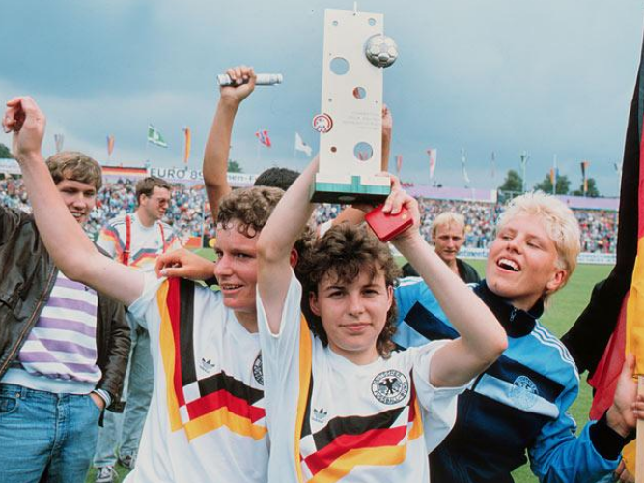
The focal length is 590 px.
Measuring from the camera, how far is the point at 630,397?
82.0 inches

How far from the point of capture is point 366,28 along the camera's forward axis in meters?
1.71

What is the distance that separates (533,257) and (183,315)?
55.0 inches

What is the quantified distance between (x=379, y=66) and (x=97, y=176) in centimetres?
206

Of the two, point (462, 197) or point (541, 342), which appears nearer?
point (541, 342)

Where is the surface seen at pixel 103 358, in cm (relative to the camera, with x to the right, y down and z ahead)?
(-118, 64, 328)

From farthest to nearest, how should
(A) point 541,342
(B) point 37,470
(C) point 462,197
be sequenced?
(C) point 462,197 > (B) point 37,470 > (A) point 541,342

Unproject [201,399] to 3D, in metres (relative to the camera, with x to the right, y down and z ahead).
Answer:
(-0.42, 0.55, 2.09)

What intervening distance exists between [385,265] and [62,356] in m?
1.76

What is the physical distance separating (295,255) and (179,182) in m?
50.5

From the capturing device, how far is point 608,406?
2.60 m

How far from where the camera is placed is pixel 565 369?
232 cm

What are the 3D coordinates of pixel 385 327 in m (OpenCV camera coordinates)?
(0.23, 0.32, 2.17)

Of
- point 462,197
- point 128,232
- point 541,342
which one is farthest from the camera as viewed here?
point 462,197

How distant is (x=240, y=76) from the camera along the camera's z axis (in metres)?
2.21

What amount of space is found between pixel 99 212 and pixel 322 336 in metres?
36.7

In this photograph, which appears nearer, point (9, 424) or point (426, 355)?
point (426, 355)

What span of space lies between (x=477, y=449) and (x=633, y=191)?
4.40 ft

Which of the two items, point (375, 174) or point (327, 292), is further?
point (327, 292)

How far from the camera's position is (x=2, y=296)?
277 cm

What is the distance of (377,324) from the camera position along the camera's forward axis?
2035mm

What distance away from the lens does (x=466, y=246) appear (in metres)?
40.4

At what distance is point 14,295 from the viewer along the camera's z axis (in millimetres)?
2800
